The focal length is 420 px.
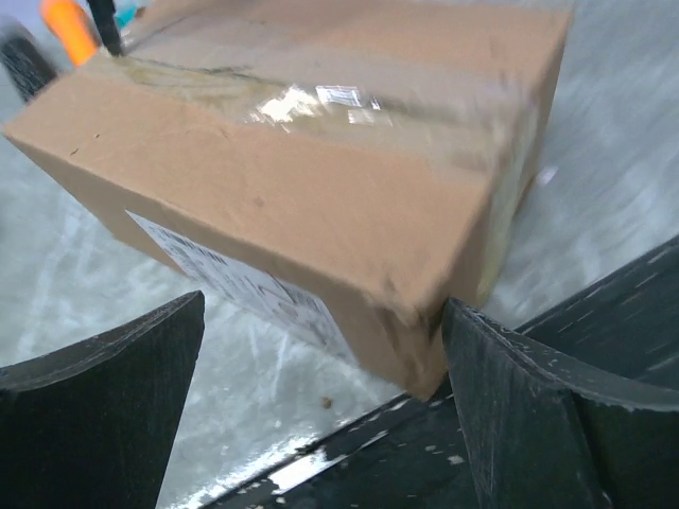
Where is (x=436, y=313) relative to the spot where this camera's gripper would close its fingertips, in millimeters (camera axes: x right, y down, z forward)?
(40, 2, -6)

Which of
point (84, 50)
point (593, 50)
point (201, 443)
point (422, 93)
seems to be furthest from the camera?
point (84, 50)

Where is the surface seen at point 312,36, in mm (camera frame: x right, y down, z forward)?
(-13, -114, 214)

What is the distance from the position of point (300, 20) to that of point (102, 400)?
21.2cm

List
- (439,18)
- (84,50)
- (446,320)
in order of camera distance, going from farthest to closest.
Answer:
(84,50), (439,18), (446,320)

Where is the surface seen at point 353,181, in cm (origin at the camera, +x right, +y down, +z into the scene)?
(0.6, -2.8, 15.4)

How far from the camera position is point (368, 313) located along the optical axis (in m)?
0.15

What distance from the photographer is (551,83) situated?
0.609 ft

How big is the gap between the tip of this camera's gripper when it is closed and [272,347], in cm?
10.3

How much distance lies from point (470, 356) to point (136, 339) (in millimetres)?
88

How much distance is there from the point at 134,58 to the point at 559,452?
0.28 metres

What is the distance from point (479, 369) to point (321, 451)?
12.4cm

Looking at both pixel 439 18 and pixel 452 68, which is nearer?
pixel 452 68

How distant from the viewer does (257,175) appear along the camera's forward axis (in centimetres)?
16.8

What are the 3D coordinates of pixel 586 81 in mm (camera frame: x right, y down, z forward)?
(182, -129, 302)

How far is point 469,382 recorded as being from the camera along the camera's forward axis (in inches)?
4.56

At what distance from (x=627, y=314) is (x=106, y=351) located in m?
0.23

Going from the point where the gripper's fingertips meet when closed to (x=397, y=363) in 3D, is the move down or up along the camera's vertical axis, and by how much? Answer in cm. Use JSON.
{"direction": "down", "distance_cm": 2.8}

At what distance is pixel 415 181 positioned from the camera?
5.83 inches

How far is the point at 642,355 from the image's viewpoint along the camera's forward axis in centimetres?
19.6

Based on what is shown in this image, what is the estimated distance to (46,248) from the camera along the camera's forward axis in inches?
12.82

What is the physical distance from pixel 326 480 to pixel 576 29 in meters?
0.38

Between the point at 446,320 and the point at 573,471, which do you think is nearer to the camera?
the point at 573,471

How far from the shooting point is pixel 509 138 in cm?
15.3

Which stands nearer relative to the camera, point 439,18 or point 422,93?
point 422,93

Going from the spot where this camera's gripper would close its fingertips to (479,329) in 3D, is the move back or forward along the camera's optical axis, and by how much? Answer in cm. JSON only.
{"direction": "back", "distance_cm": 3.9}

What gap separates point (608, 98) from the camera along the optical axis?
289 millimetres
